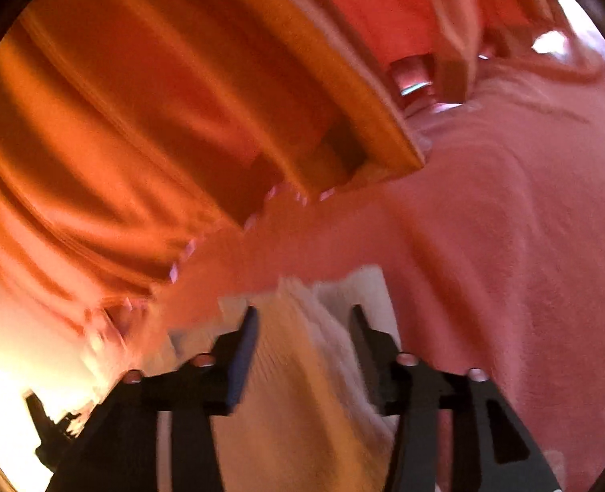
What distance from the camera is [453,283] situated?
147 mm

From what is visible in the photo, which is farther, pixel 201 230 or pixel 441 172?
pixel 201 230

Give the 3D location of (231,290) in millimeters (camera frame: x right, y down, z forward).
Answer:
(-96, 61, 325)

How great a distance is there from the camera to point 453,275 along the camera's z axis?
0.151 m

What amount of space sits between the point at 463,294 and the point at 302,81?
281 mm

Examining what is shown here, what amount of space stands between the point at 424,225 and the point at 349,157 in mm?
173

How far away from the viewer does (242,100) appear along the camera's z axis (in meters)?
0.249

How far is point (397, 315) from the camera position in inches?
6.38

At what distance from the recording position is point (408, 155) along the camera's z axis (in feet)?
0.795

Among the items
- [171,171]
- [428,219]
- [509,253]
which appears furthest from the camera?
[171,171]

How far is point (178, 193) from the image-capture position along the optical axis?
386 mm

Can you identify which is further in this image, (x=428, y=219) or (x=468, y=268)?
(x=428, y=219)

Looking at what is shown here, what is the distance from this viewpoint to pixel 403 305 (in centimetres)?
16.3

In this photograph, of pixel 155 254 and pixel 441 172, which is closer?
pixel 441 172

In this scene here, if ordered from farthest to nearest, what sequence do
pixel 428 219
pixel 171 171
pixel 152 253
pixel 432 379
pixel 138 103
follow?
pixel 152 253 → pixel 171 171 → pixel 138 103 → pixel 428 219 → pixel 432 379

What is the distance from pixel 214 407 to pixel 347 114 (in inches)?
11.51

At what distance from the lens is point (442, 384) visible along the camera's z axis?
6.6 cm

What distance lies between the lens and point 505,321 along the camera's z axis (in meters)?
0.108

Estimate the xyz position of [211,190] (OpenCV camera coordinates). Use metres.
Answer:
(-0.147, -0.090, 0.375)

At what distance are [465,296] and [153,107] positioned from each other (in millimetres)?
415

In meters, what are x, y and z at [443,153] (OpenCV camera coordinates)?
(0.155, -0.102, 0.227)

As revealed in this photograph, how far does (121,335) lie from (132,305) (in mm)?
91

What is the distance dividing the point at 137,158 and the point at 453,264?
43.4cm
